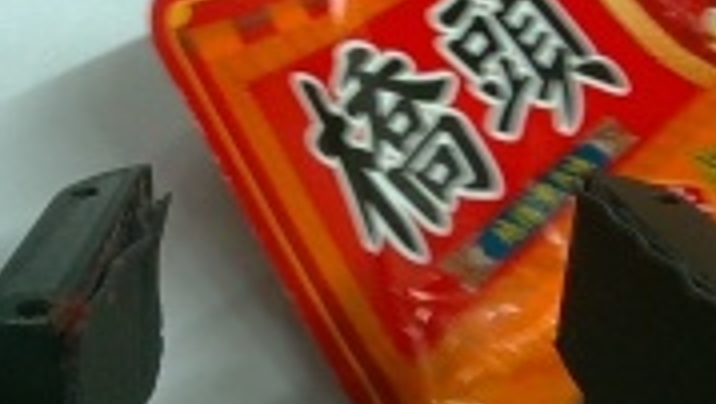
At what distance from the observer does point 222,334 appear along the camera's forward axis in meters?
0.124

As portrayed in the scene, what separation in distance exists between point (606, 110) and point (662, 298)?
74 mm

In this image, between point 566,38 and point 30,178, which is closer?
point 30,178

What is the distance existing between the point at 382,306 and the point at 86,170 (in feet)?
0.161

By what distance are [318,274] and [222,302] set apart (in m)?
0.019

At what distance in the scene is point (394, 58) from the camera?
136 mm

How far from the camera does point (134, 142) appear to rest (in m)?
0.134

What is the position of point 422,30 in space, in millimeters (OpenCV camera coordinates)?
(10, -28, 141)

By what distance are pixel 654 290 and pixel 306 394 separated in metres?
0.056

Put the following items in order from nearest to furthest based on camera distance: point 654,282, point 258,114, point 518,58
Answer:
point 654,282 < point 258,114 < point 518,58

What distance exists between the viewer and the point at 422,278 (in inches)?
4.95

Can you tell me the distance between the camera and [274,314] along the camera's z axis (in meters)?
0.128

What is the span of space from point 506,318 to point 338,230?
0.029 metres

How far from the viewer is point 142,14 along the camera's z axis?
146 millimetres

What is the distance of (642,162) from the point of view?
15.0 centimetres

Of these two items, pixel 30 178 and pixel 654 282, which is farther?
pixel 30 178

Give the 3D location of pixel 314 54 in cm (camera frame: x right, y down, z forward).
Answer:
(-0.7, -2.2, 12.8)

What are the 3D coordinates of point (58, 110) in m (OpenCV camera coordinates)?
(-0.047, -0.014, 0.132)

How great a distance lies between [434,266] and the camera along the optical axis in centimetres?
12.8

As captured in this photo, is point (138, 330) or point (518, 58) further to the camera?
point (518, 58)

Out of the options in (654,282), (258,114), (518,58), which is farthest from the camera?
(518,58)

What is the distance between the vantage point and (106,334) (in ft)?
0.247

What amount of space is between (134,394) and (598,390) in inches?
1.95
